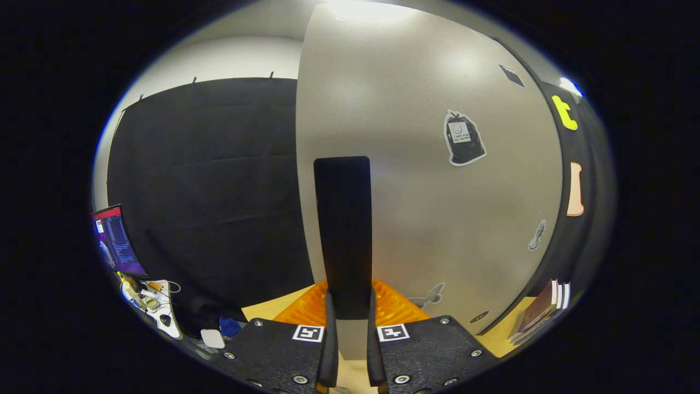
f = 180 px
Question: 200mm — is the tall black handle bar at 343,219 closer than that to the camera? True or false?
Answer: True.

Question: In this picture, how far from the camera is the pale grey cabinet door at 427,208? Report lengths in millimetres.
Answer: Approximately 135mm.

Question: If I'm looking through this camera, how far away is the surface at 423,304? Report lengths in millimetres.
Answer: Approximately 149mm.

